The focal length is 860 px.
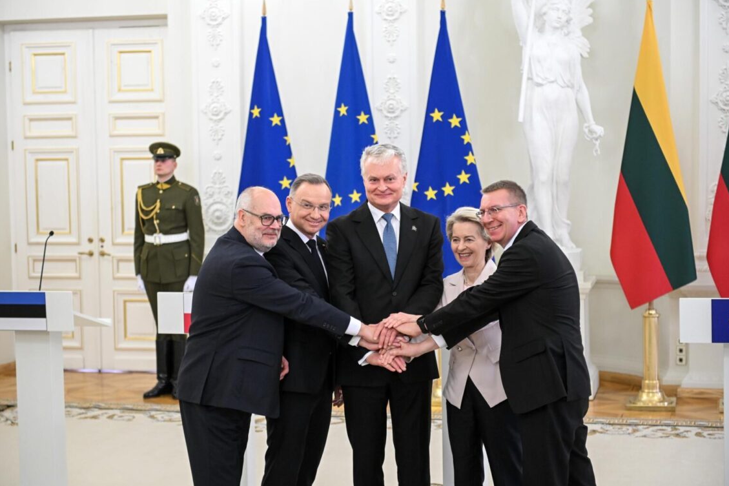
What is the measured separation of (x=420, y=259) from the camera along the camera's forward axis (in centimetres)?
299

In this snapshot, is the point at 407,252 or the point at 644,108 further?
the point at 644,108

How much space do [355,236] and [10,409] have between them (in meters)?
3.60

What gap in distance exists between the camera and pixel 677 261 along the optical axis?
5.18m

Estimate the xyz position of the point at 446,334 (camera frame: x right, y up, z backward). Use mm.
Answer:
(274, -304, -2865)

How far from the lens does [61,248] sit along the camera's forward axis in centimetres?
680

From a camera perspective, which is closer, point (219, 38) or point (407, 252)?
point (407, 252)

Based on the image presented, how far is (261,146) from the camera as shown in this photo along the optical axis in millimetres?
5758

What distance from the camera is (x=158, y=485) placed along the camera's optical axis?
13.0 ft

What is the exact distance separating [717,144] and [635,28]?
1041mm

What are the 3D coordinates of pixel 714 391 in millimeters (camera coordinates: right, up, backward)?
(2199, -933, -5412)

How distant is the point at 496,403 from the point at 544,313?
1.17 feet

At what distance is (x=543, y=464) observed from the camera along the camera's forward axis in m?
2.67

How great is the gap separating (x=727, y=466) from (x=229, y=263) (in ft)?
6.07

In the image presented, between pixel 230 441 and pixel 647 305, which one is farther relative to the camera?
pixel 647 305

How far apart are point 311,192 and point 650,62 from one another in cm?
318

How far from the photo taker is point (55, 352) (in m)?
3.57

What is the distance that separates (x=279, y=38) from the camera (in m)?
6.13

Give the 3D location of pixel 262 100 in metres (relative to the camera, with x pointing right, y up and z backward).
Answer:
(-0.69, 0.96, -5.78)

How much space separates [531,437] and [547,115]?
308cm

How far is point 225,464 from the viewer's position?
2732 mm
